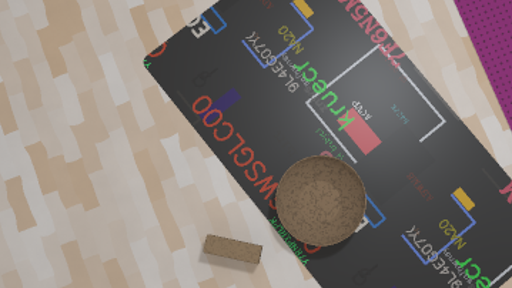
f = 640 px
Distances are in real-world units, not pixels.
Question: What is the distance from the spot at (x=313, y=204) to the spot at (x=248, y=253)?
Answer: 9.8 cm

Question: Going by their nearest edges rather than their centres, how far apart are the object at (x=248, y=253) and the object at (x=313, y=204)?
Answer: 3.6 cm

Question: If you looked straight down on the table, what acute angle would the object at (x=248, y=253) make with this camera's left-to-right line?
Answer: 13°

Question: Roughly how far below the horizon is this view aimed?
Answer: 81°

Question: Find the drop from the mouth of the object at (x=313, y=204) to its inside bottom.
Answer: 3.3 cm

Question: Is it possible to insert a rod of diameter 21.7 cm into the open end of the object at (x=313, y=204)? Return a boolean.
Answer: False

